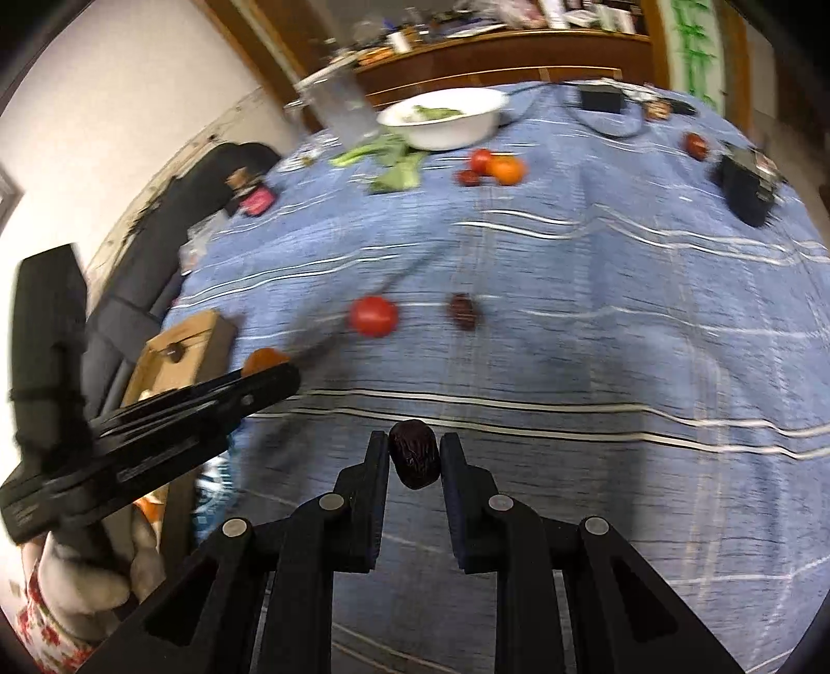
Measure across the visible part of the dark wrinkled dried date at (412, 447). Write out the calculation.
Real span ≈ 2.6 cm
Endpoints: (405, 420), (424, 487)
Apparent span = sqrt((424 - 405)^2 + (487 - 420)^2) = 70 px
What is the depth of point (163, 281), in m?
0.908
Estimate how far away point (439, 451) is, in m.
0.111
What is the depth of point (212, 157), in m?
0.952
